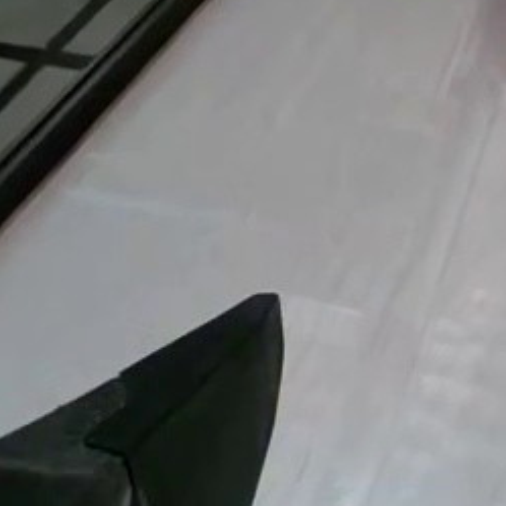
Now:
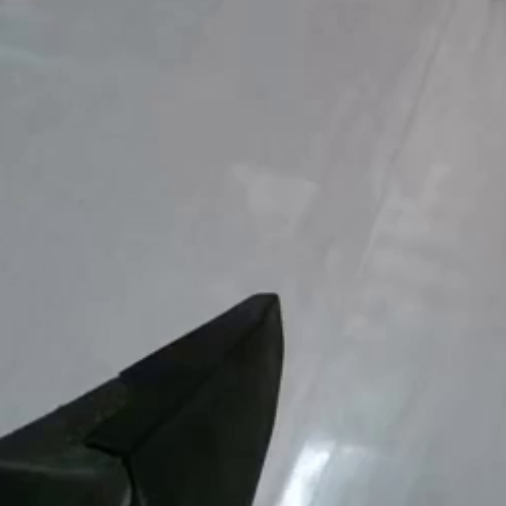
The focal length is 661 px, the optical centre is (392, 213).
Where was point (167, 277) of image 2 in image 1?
hidden
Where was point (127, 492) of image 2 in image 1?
on the gripper
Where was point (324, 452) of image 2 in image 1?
out of view
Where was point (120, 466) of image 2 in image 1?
on the gripper
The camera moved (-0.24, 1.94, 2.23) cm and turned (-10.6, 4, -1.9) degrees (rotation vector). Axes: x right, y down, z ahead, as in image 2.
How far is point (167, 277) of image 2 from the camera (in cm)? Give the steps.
In image 1: hidden, so can't triangulate
Depth by eye ≈ 26.7 cm
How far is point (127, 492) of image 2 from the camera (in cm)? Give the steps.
In image 1: it moves with the camera, so can't triangulate
Depth by eye ≈ 5.8 cm
